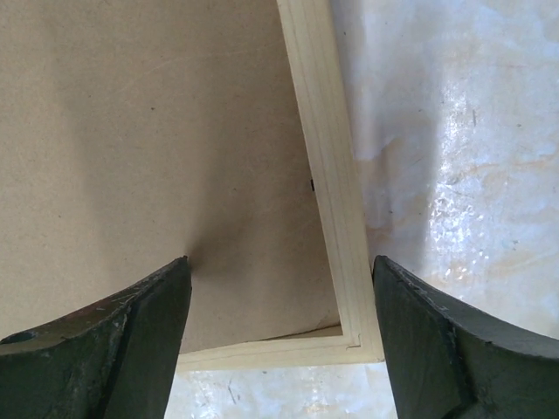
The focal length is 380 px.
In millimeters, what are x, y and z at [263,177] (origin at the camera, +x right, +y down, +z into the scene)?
(-6, -12, 145)

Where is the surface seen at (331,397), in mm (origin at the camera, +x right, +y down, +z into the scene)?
(26, 94, 187)

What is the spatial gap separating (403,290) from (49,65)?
0.510 feet

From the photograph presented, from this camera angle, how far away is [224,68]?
5.35 inches

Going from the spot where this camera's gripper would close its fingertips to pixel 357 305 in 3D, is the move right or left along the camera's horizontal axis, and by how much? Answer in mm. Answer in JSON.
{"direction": "right", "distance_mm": 30}

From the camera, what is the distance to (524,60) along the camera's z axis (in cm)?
12.2

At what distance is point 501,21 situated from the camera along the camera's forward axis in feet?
0.393

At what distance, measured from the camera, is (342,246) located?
5.46 inches

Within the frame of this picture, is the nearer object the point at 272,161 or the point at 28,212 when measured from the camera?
the point at 272,161

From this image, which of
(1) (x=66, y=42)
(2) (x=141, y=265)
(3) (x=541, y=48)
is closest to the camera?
(3) (x=541, y=48)

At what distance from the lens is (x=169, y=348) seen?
0.395ft

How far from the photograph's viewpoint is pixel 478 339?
70mm

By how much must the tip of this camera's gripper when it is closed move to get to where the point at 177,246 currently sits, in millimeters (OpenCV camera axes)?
(-43, -6, 12)

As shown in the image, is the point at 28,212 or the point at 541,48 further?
the point at 28,212

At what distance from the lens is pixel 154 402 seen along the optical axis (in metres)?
0.108

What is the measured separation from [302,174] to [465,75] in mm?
66

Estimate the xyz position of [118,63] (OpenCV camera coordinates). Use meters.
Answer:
(-0.061, -0.055, 0.144)

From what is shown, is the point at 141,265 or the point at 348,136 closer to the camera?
the point at 348,136

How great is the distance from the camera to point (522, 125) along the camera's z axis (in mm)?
128

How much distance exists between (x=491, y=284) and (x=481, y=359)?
0.099m

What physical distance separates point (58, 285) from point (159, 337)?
0.317ft

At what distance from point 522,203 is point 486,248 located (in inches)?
0.85

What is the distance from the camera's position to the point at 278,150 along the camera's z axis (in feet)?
0.462

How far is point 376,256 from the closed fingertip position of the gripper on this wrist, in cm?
4.1

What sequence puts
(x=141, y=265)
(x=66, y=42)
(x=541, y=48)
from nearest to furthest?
(x=541, y=48) → (x=66, y=42) → (x=141, y=265)

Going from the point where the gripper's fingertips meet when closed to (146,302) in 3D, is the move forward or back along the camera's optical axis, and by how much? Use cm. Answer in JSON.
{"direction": "back", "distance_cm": 4.8}

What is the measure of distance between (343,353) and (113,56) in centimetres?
14.8
